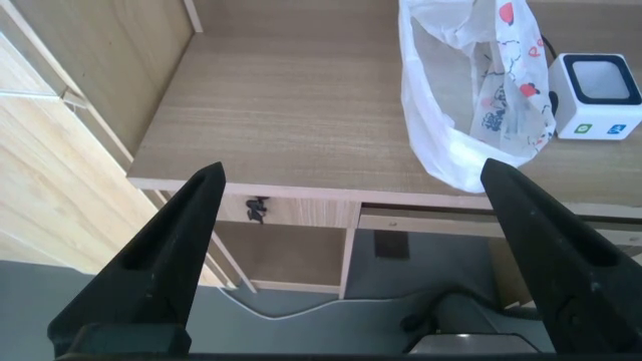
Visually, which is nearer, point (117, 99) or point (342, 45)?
point (117, 99)

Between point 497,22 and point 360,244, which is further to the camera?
point 360,244

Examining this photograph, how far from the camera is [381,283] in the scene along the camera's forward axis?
3.476ft

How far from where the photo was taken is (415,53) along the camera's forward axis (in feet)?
1.370

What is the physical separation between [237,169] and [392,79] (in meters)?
0.293

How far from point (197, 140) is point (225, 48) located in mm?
214

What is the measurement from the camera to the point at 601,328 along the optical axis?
0.073m

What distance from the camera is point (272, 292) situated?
1.046m

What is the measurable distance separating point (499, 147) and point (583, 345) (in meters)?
0.415

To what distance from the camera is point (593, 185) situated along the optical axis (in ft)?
1.426

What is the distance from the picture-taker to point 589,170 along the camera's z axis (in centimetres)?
44.7

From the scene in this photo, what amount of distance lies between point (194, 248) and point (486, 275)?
1.164 metres

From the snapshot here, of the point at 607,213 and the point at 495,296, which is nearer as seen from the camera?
the point at 607,213

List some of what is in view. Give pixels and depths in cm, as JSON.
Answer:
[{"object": "scanner", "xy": [597, 95], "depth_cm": 44.2}, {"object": "shopping bag", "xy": [471, 100], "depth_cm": 51.2}]

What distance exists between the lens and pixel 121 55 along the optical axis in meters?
0.437

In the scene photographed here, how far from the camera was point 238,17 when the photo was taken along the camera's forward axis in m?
0.638

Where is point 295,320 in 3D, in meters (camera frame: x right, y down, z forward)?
(-0.079, 0.400, 1.003)

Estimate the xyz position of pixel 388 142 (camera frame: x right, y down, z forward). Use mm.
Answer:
(94, -63, 468)
